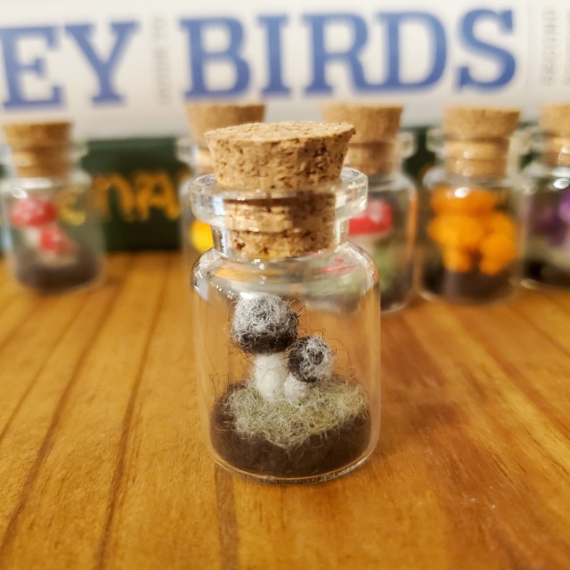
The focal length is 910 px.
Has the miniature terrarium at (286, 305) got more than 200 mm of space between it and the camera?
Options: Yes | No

No

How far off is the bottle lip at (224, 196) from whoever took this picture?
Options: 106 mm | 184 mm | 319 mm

106 mm

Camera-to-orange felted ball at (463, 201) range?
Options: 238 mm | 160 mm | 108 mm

160 mm

